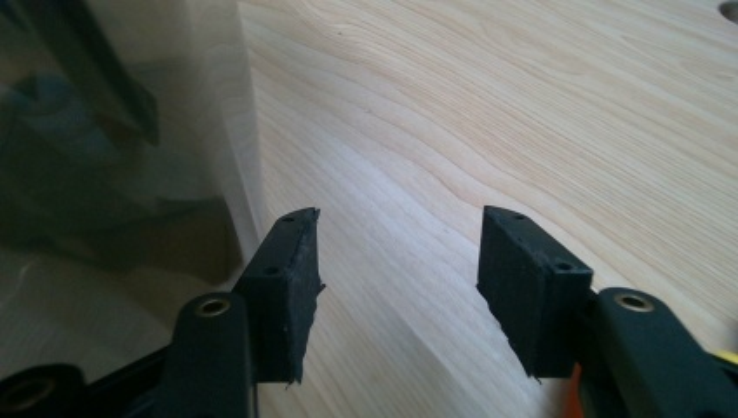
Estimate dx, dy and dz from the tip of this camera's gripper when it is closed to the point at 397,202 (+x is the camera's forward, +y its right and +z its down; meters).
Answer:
(0.053, 0.004, -0.009)

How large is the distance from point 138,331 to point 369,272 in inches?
3.07

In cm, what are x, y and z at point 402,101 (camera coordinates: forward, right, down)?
(20.6, 1.9, -5.8)

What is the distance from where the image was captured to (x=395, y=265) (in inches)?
5.79

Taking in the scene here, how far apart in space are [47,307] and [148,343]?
0.041m

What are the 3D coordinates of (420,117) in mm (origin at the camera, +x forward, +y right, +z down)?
(198, 27, -48)

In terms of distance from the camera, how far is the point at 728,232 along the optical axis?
157 millimetres

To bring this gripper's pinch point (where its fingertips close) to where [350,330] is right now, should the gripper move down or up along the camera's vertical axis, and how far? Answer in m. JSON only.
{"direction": "down", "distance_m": 0.036}

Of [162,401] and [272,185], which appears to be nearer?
[162,401]

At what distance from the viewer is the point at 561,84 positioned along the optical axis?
217 millimetres

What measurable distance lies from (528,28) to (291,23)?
6.29 inches

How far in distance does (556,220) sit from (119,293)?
169 mm

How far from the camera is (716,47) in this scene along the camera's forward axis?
0.243 m

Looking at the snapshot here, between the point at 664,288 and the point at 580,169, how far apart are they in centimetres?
6.1

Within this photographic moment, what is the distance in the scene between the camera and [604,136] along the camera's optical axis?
7.52 inches

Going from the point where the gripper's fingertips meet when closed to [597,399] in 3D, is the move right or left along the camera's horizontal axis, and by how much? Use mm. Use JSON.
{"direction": "right", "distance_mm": 30}

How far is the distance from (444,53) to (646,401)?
0.729 feet

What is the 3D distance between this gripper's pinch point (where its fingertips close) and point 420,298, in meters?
0.039

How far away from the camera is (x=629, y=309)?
0.210 ft

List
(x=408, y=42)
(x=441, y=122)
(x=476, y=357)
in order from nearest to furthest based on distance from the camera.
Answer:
(x=476, y=357), (x=441, y=122), (x=408, y=42)

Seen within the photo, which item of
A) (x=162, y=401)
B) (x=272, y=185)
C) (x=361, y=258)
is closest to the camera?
(x=162, y=401)

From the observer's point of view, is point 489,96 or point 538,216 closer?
point 538,216

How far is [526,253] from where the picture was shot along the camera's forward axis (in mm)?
78

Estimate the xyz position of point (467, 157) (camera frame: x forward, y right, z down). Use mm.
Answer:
(181, 47, -25)

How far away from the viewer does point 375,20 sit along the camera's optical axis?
0.850 feet

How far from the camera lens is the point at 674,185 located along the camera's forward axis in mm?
172
